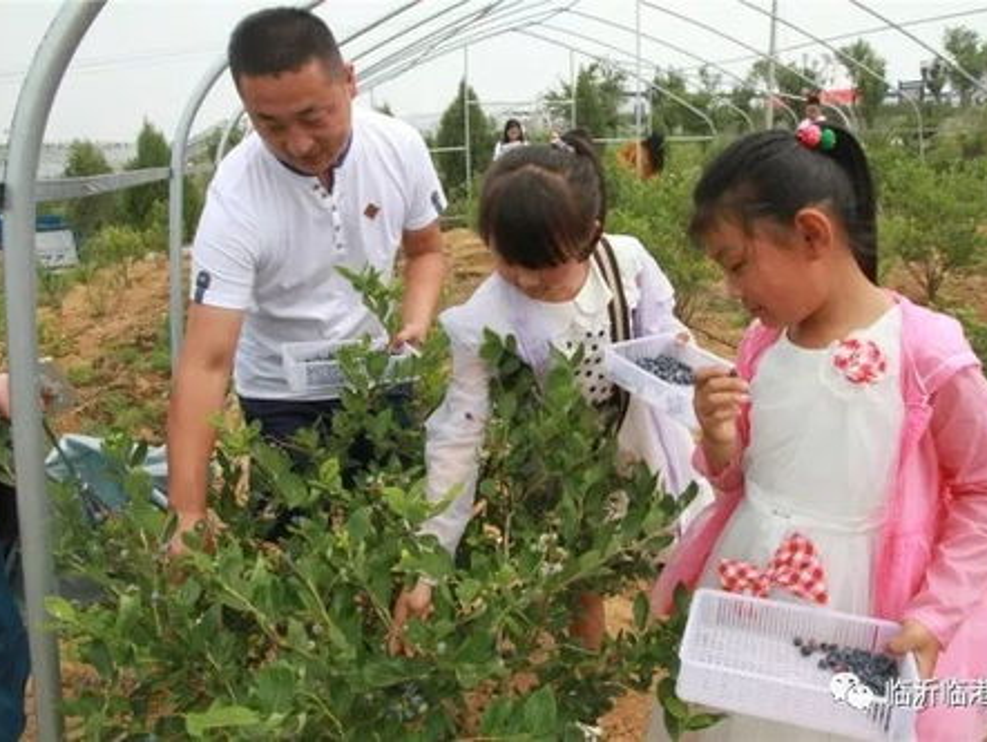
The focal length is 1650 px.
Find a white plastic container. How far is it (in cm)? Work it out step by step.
Pixel: (324, 365)
Edges: (284, 367), (418, 354)
Span in the image = √((418 − 284)² + (367 − 354)²) = 135 px
Physical span ≈ 19.7 cm
Distance = focal length × physical span / span in the image = 1650 × 19.7 / 135 = 240.8 cm
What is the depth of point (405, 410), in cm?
228.6
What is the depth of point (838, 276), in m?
1.97
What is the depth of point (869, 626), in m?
1.89
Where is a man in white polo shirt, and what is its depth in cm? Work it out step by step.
Pixel: (293, 240)
Edges: (177, 548), (324, 25)
Span in the image = √((324 − 177)² + (548 − 25)²) = 543 px
Physical span ≈ 79.0 cm
Distance = focal length × physical span / span in the image = 1650 × 79.0 / 543 = 240.1 cm
